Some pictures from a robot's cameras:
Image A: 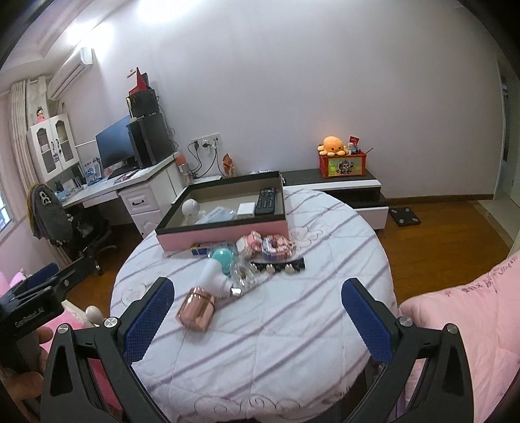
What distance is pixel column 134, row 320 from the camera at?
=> Looks like 7 cm.
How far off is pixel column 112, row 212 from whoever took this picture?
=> The depth is 201 cm.
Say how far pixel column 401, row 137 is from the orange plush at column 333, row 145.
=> They're about 73 cm apart.
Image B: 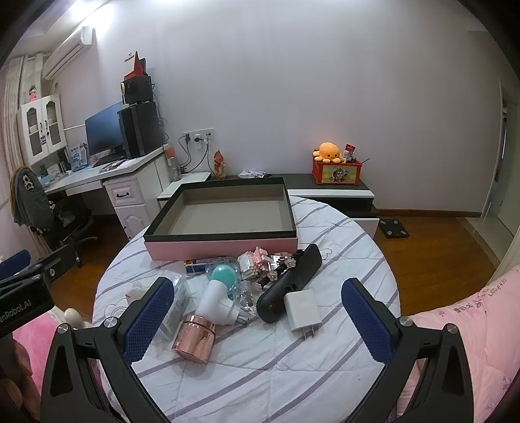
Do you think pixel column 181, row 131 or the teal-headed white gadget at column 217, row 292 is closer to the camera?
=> Going with the teal-headed white gadget at column 217, row 292.
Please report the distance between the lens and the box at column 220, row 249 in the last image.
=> Approximately 34 cm.
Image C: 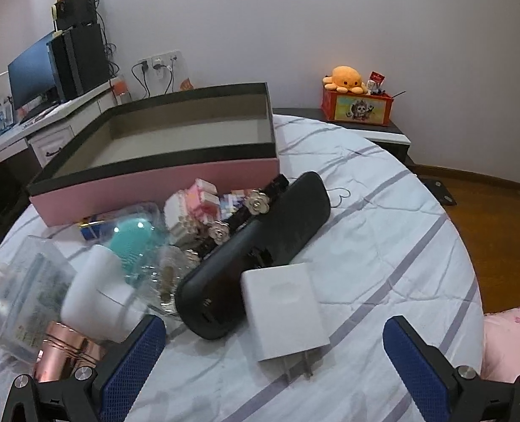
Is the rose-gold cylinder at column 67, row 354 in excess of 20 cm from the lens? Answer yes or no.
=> No.
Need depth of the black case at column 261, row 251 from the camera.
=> I'd estimate 16 cm.
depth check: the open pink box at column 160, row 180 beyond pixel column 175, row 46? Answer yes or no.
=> No.
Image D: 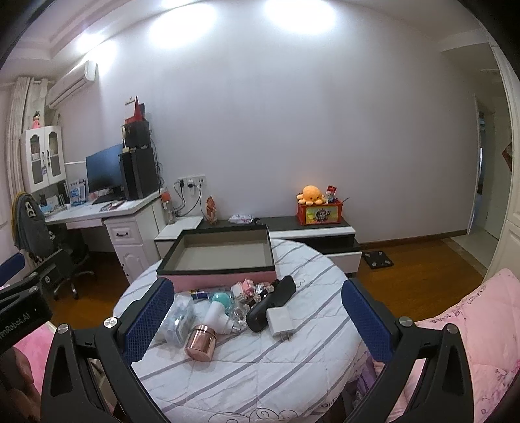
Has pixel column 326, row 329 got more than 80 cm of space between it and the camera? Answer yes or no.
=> No.
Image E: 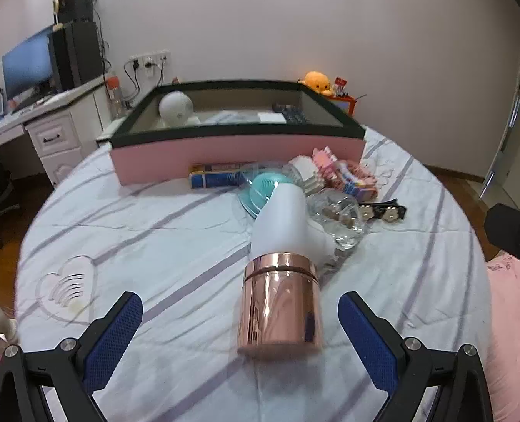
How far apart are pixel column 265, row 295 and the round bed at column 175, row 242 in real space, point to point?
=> It's about 10 cm.
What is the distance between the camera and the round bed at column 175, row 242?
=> 18 cm from the camera.
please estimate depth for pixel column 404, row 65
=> 121 cm or so.
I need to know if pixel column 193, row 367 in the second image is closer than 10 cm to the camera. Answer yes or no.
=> No.
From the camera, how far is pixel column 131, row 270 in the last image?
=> About 15 cm from the camera.
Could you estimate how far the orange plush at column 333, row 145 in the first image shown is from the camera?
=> I'd say 121 cm.
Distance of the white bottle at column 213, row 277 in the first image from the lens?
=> Roughly 29 cm from the viewpoint.
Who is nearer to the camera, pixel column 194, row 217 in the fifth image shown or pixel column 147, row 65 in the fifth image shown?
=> Pixel column 194, row 217 in the fifth image shown is closer to the camera.
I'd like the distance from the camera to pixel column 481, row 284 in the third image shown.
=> It's roughly 87 cm from the lens.
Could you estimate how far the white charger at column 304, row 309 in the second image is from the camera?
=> I'd say 24 cm.
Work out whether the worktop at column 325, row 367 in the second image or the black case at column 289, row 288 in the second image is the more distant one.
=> I think the black case.
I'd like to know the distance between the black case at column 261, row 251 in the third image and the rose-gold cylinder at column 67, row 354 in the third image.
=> Best guess: 14 cm.
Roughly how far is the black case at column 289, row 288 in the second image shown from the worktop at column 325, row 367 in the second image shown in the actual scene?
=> They're about 12 cm apart.
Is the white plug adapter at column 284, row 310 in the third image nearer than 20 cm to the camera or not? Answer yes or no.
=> Yes.
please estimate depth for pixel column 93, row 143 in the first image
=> The depth is 154 cm.
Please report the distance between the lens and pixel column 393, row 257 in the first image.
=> Roughly 109 cm from the viewpoint.
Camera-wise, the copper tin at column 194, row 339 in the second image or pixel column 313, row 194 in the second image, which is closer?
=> The copper tin at column 194, row 339 in the second image is closer to the camera.
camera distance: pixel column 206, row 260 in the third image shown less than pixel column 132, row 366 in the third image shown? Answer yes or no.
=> No.
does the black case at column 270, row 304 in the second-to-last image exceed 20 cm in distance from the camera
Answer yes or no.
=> Yes.
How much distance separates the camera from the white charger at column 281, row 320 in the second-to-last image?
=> Depth: 32 cm.
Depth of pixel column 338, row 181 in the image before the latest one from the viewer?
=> 157 cm or so.
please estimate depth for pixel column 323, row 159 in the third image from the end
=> About 29 cm.
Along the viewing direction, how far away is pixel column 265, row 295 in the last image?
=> It's roughly 11 cm from the lens.
